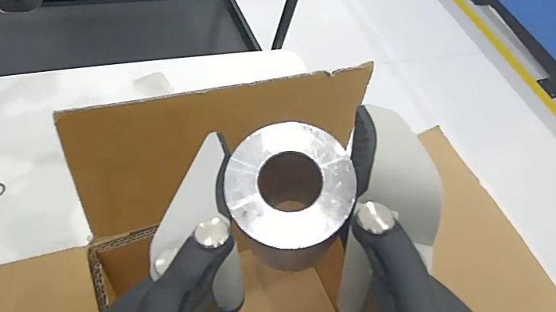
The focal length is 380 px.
### Would you mind estimating how wide the hollow metal cylinder is in millimetres?
36

### What's the distance to the hollow metal cylinder from the camera position in millimetres?
105

